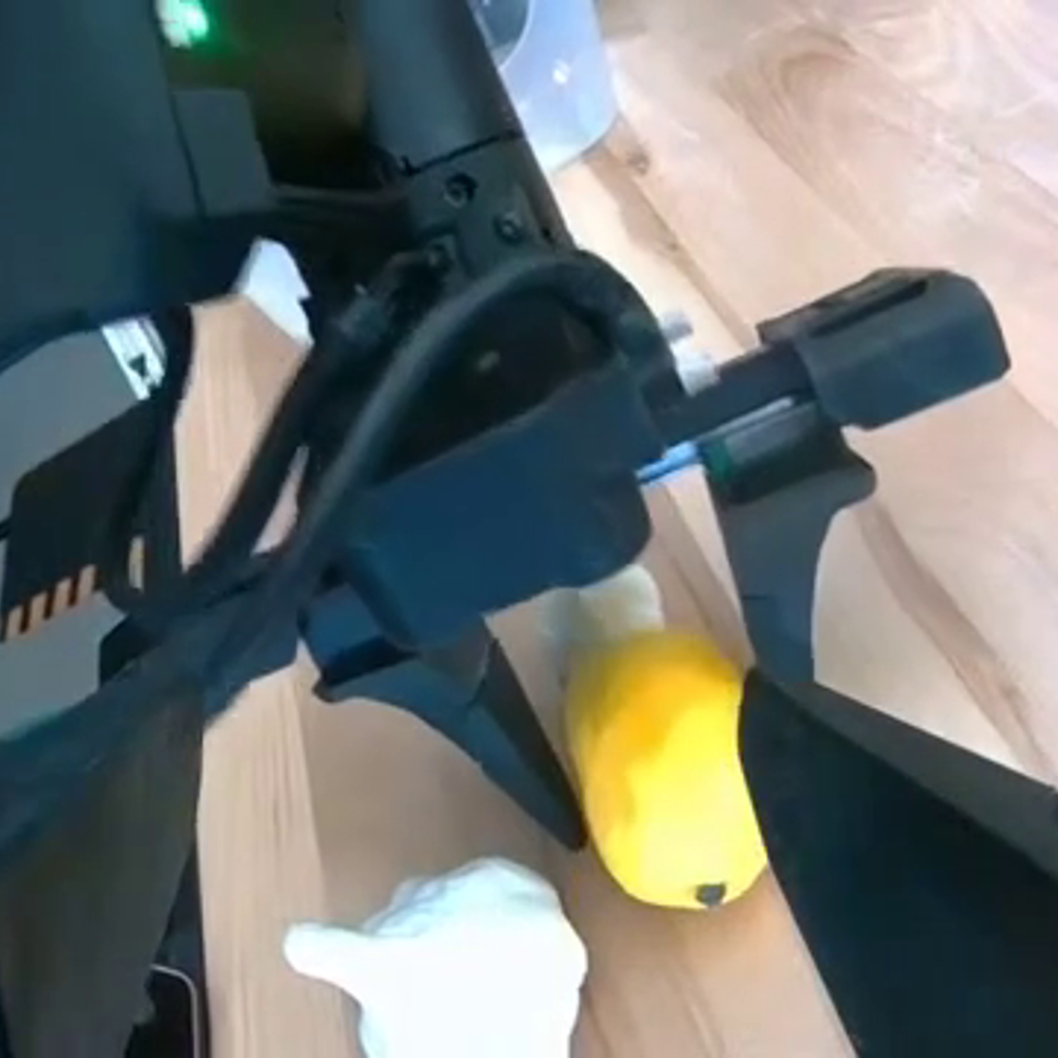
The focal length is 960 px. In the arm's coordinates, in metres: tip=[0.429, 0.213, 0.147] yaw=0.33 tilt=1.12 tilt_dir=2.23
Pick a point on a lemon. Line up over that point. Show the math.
Lemon: pixel (656, 689)
Where the gripper would land: (819, 968)
Error right in the picture ~ -0.010 m
Error up in the picture ~ 0.050 m
Picture right, in the arm's axes = (cos(yaw), sin(yaw)) = (cos(0.33), sin(0.33)) = (0.946, 0.324)
Picture up, in the arm's axes = (-sin(yaw), cos(yaw)) = (-0.324, 0.946)
Move = error right * picture right + error up * picture up = -0.010 * (0.946, 0.324) + 0.050 * (-0.324, 0.946) = (-0.026, 0.044) m
New position = tip + move = (0.429, 0.213) + (-0.026, 0.044) = (0.403, 0.257) m
Length of the move = sqrt((-0.026)**2 + 0.044**2) = 0.051 m
Lined up before moving (within 0.02 m)? 0.051 >= 0.02, so no
